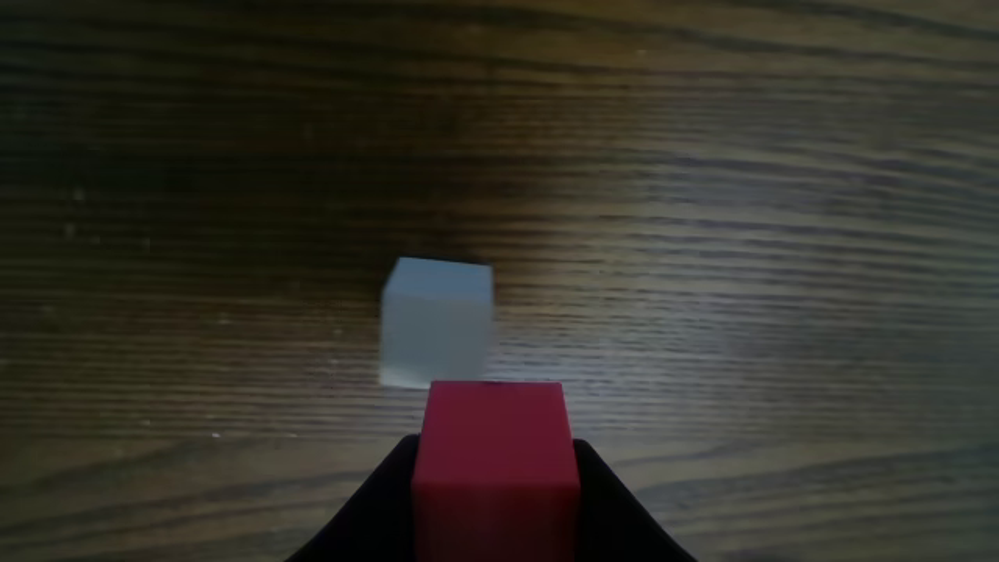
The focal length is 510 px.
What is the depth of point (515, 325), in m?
0.151
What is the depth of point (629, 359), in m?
0.155
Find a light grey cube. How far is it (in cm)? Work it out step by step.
Location: (439, 291)
Edge pixels: (381, 323), (492, 323)
Span in pixels = 492 - 381 = 111 px
Actual span ≈ 2.7 cm
Depth = focal length · actual span / span in pixels = 510 · 2.7 / 111 = 12.4 cm
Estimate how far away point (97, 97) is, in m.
0.127
